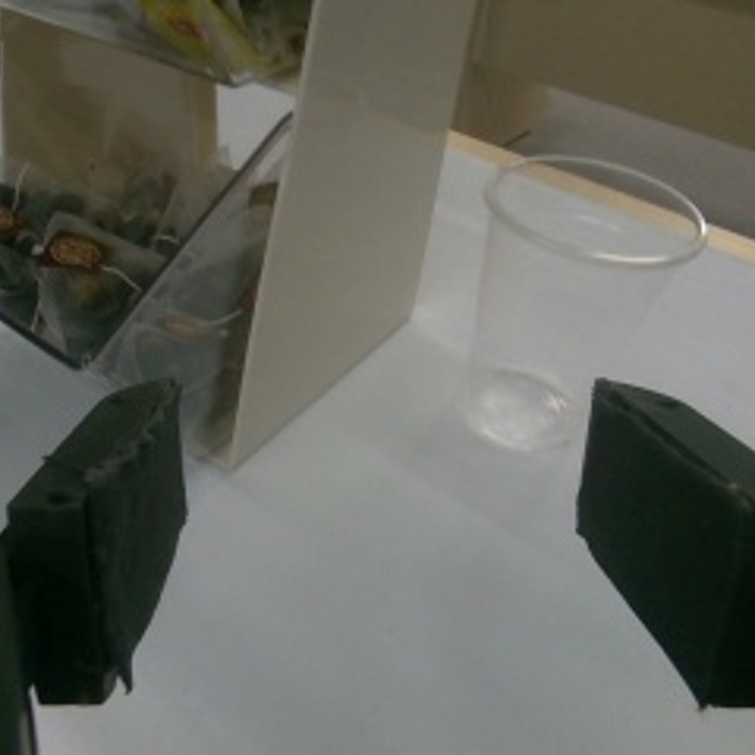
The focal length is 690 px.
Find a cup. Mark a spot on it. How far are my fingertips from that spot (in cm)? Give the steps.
Where the fingertips would meet: pixel (373, 417), depth ≈ 11.2 cm
Cup: pixel (596, 228), depth ≈ 24.7 cm
Ahead = object depth - fingertip depth = 24.7 - 11.2 = 13.5 cm
Right of the fingertips ≈ 9.1 cm
Down from the fingertips ≈ -6.1 cm
Straight-line distance = √(ahead² + right² + down²) = √(13.5² + 9.1² + (-6.1)²) = 17.4 cm
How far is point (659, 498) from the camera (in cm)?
8.1
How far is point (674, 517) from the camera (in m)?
0.078
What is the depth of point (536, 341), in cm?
22.9
